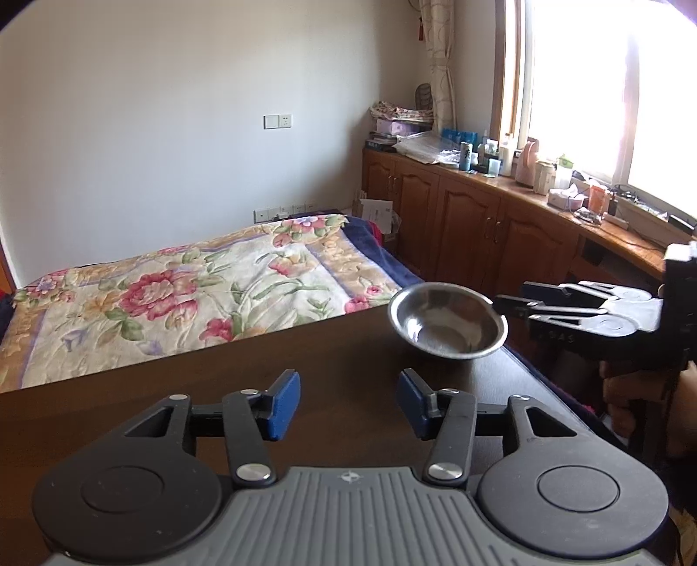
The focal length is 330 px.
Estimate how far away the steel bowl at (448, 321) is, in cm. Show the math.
Real size ≈ 12.6 cm
Edges: (389, 304), (506, 337)
Size in pixels = sqrt((506 - 389)^2 + (337 - 304)^2) = 122 px
Distance = focal length * real size / size in pixels = 330 * 12.6 / 122 = 34.1 cm
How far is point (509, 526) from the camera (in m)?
0.043
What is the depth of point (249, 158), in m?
1.633
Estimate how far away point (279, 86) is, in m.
1.480
